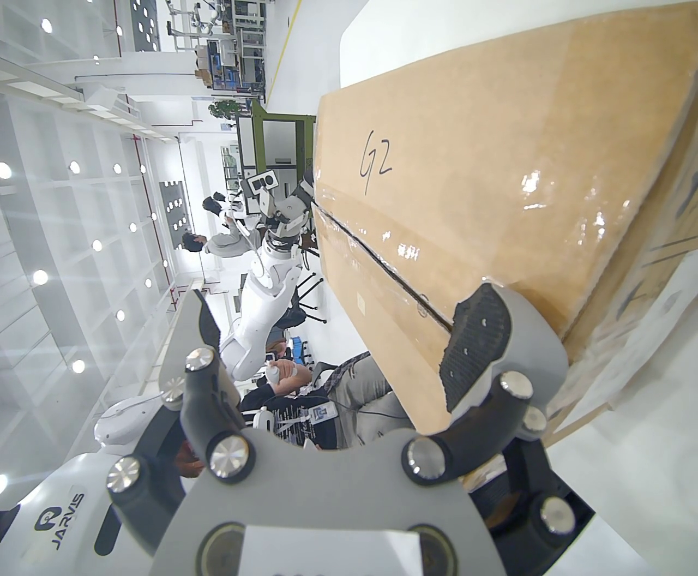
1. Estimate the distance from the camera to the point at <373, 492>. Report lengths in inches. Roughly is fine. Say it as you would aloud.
Two inches.
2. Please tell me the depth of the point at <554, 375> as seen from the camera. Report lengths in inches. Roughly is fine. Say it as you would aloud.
Three inches.
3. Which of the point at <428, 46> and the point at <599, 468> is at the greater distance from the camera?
The point at <428, 46>.
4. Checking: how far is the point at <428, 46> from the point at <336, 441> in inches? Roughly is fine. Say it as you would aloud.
Forty-five inches.
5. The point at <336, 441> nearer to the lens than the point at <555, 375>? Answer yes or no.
No.
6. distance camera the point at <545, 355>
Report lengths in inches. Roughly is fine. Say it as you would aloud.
Three inches.
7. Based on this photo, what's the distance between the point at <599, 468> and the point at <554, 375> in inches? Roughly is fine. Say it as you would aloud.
Eleven inches.
